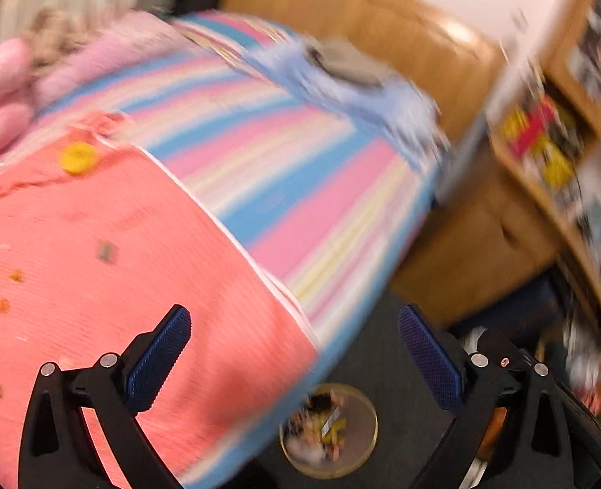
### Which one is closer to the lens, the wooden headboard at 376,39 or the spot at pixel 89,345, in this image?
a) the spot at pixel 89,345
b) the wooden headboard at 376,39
a) the spot at pixel 89,345

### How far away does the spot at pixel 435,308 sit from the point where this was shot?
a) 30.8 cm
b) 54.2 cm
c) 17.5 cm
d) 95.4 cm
d) 95.4 cm

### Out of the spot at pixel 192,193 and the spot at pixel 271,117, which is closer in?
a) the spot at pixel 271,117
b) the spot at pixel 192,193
b) the spot at pixel 192,193

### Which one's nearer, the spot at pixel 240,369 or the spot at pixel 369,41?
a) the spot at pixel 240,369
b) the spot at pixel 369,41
a) the spot at pixel 240,369

